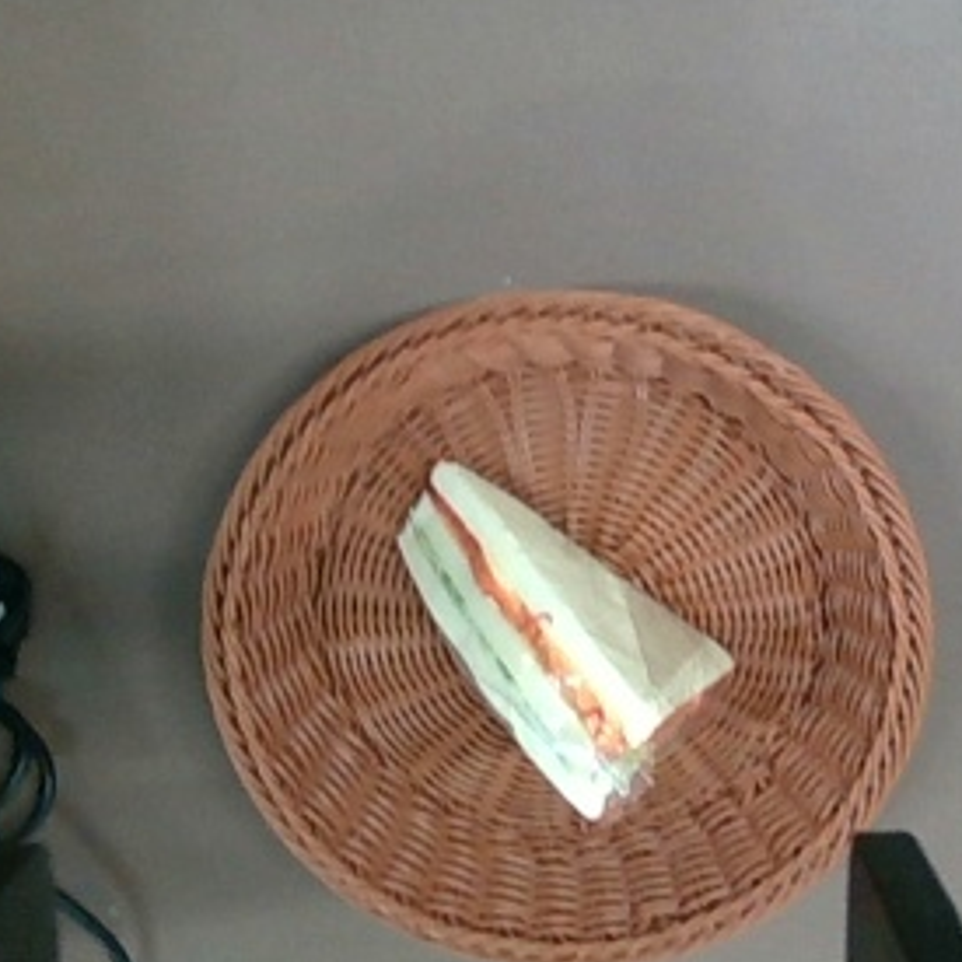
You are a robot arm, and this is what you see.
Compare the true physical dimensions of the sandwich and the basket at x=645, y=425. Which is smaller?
The sandwich.

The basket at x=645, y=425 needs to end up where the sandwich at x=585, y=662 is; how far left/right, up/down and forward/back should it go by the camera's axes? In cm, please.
2.2 centimeters to the left / 8.4 centimeters down / 7.7 centimeters back.

